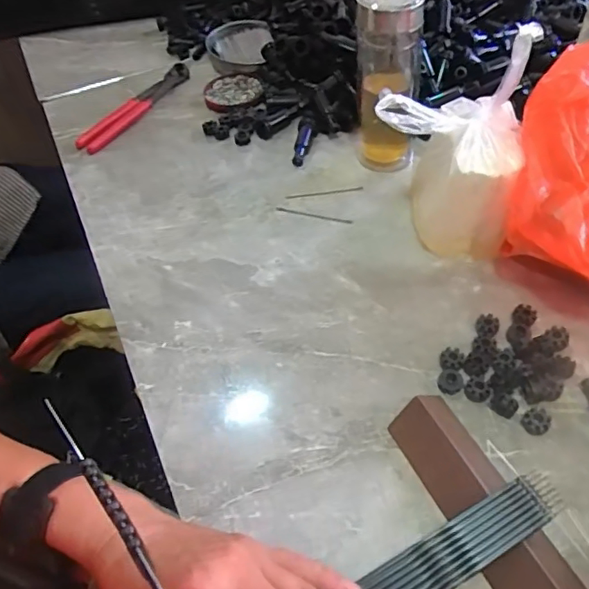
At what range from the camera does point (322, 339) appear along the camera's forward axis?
473mm

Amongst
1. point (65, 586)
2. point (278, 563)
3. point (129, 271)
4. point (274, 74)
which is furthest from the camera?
point (274, 74)

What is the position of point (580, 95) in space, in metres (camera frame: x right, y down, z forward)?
(0.231, -0.160, 0.423)

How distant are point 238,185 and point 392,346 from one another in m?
0.280

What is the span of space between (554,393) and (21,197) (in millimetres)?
850

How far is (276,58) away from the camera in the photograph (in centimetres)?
73.2

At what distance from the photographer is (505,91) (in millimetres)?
439

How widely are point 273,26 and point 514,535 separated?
2.442 ft

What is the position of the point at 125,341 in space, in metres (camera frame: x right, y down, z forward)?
(-0.150, 0.042, 0.491)

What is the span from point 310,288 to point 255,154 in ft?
0.761

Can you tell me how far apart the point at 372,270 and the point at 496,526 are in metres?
0.258

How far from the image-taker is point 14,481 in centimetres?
36.7

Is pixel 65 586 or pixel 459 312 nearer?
pixel 65 586

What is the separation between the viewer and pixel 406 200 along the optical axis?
0.573 metres

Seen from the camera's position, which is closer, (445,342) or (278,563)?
(278,563)

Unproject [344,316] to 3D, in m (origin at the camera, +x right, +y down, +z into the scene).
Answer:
(0.045, 0.020, 0.487)

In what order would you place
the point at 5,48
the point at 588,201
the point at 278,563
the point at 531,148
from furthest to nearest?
the point at 5,48, the point at 531,148, the point at 588,201, the point at 278,563

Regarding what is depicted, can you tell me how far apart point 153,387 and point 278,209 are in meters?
0.237

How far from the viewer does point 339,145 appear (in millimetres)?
662

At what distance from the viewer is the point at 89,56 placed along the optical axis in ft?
2.874

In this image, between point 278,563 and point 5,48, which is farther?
point 5,48

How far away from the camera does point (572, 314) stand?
1.521 feet

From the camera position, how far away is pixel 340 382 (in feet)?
1.445
